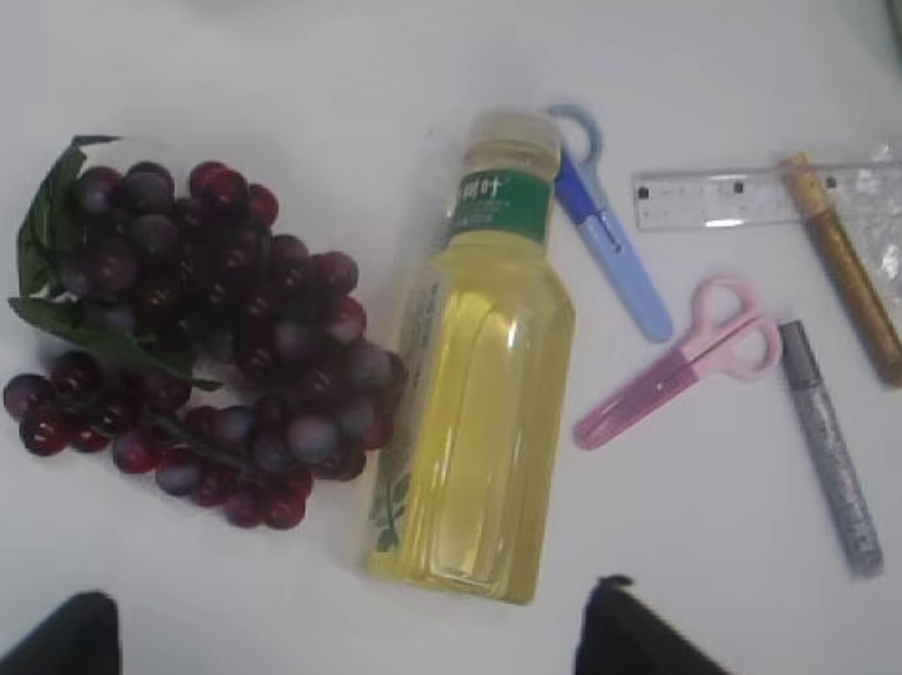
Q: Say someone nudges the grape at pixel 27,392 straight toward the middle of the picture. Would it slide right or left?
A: right
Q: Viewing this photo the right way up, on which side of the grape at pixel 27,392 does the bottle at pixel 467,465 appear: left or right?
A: right
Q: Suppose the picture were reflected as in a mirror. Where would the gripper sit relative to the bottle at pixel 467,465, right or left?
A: right
